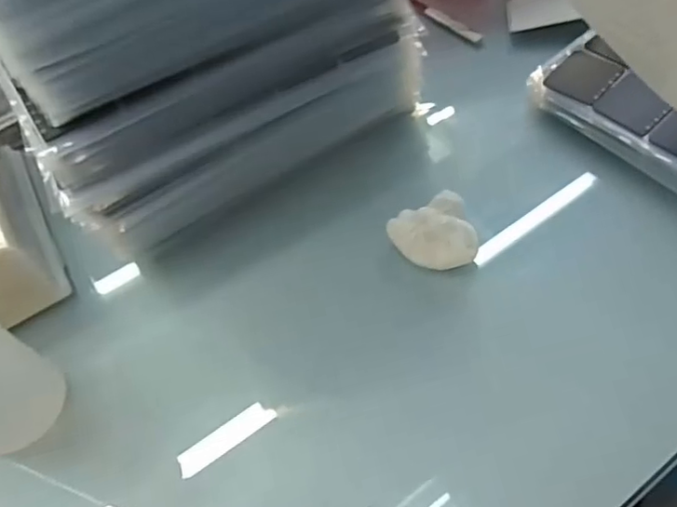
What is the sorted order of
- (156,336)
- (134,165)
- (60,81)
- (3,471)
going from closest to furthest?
1. (60,81)
2. (134,165)
3. (3,471)
4. (156,336)

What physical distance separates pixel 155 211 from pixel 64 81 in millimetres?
103

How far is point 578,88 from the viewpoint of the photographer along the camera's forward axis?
18.59 inches

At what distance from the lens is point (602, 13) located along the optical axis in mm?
252

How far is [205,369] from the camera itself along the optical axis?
0.580 meters

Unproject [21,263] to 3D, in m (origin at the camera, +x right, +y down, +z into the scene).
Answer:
(-0.213, 0.006, 0.457)

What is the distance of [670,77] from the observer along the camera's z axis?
0.249 m

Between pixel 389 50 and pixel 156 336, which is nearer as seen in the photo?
pixel 389 50

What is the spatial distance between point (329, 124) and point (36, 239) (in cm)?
24.2

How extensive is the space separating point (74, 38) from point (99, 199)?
10.6 centimetres

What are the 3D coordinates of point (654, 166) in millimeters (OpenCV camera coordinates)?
(246, -67, 436)

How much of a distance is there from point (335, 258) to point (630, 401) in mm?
298

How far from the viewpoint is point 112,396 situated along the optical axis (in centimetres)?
54.4

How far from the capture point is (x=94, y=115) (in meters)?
0.424

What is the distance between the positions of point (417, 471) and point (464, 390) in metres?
0.091

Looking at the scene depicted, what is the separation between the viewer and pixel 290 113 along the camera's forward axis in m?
0.459

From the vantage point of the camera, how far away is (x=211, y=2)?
0.408 m

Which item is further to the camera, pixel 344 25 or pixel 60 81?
pixel 344 25

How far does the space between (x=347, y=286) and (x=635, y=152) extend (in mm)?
290

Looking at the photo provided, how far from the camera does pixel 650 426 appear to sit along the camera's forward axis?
498mm

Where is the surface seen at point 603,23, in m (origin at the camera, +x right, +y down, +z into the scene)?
(0.120, -0.104, 0.255)

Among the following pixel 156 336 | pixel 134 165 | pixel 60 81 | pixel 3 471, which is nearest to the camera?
pixel 60 81

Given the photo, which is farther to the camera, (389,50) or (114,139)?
(389,50)
